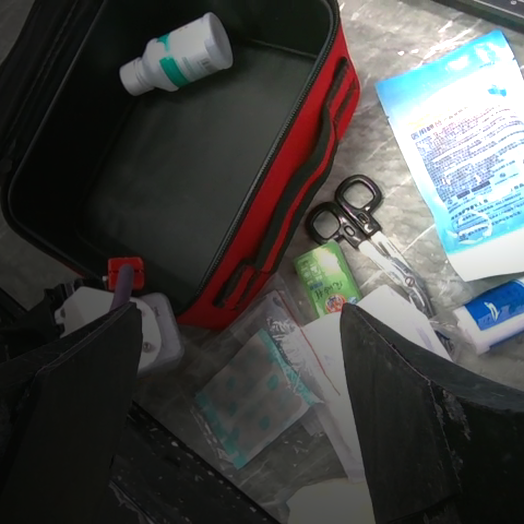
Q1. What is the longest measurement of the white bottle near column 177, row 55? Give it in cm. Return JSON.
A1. {"result_cm": 10.6}

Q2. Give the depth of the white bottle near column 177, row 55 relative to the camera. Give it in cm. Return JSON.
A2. {"result_cm": 36.6}

